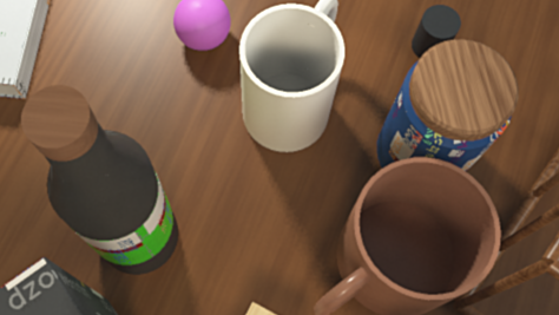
The actual distance between the mug at [414, 240] and the jar at [449, 105] is close to 5 inches.
Seen from the camera, the ball at [202, 21] lies at a depth of 21 inches.
The photo places the jar at [449, 105] at a depth of 17 inches.
Looking through the camera, the surface at [401, 276] is about 20 inches away.
Between the surface at [363, 266] and the surface at [165, 177], the one that comes first in depth is the surface at [363, 266].
The vector from the ball at [202, 21] to the surface at [531, 207] has a length of 11 inches.
The distance from the camera to the mug at [414, 240] comes out to 20 inches.
The camera depth at the surface at [71, 250] is 20 inches.
